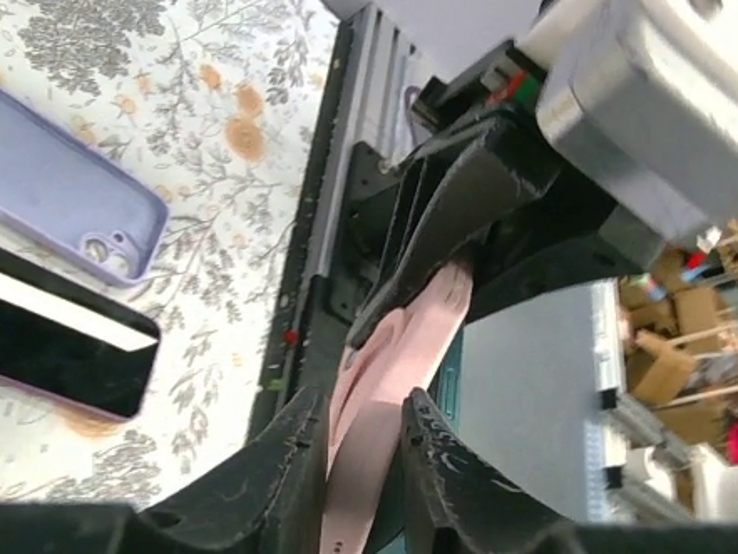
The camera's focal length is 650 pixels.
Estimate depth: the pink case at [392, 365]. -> 175 millimetres.
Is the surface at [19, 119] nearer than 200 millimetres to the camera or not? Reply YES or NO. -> NO.
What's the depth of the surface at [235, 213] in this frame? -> 515 millimetres.
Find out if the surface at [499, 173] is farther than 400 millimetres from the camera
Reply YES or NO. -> NO.
